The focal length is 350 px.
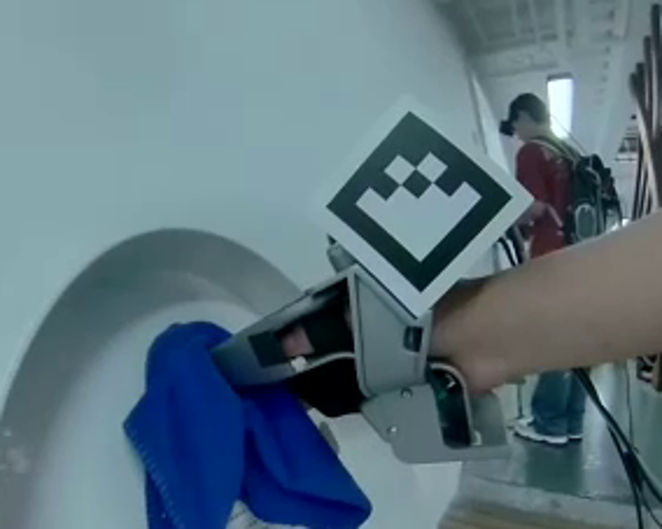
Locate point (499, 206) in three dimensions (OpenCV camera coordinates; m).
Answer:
(0.065, -0.024, 0.141)

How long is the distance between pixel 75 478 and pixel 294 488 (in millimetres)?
129

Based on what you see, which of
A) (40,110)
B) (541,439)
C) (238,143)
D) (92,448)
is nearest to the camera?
(92,448)

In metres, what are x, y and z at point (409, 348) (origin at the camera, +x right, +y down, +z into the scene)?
(0.034, 0.034, 0.150)

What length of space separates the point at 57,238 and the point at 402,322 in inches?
9.28

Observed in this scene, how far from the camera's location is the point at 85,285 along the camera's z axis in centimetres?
14.9

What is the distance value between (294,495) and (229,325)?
14.0cm

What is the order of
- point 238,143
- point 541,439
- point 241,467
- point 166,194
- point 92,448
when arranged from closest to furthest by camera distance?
point 92,448 → point 241,467 → point 166,194 → point 238,143 → point 541,439

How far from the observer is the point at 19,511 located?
8.9 cm

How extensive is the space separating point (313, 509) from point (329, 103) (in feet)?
1.958

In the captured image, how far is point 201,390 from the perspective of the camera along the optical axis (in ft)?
0.587

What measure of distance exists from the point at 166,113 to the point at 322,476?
341 millimetres

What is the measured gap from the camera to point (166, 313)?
22.0 cm

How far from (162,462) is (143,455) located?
11 mm

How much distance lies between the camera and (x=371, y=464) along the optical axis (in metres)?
0.340

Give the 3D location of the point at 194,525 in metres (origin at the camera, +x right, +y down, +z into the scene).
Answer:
(-0.068, 0.135, 0.140)

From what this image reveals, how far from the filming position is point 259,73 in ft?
1.507

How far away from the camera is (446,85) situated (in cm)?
159.4

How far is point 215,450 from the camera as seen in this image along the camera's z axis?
166 millimetres

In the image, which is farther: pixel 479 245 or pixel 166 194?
pixel 166 194

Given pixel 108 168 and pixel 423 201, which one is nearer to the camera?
pixel 423 201

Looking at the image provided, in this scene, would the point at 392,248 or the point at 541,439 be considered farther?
the point at 541,439

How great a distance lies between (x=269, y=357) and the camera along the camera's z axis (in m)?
0.180
